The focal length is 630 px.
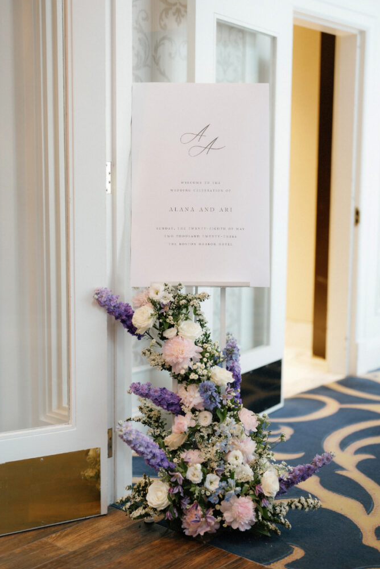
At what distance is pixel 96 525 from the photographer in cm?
211

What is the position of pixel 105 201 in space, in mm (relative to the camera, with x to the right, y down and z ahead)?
(-285, -281, 2137)

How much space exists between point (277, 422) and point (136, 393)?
1.29 meters

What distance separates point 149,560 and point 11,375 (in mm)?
732

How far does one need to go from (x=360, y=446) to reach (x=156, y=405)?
1.20m

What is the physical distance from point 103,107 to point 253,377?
1567mm

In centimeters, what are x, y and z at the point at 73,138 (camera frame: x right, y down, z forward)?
(-38, -48, 206)

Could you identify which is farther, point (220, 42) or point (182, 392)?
point (220, 42)

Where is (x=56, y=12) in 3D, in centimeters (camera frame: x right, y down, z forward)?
(-43, -88, 204)

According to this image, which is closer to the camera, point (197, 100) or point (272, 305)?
point (197, 100)

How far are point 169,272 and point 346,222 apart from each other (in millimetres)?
2182

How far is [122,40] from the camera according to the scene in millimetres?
2143

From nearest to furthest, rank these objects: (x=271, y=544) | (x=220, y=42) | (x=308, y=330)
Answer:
1. (x=271, y=544)
2. (x=220, y=42)
3. (x=308, y=330)

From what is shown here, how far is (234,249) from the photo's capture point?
2.11m

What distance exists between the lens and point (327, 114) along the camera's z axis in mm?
4121

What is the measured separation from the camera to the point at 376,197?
4068 mm

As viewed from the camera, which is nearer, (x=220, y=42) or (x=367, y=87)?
(x=220, y=42)

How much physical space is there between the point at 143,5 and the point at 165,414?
1.74m

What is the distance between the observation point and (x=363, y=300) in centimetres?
403

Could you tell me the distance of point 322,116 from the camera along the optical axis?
416cm

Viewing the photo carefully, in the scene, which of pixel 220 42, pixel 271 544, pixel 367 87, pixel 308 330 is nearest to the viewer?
pixel 271 544

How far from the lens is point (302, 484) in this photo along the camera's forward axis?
2.47 meters

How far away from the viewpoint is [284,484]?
2.11 metres
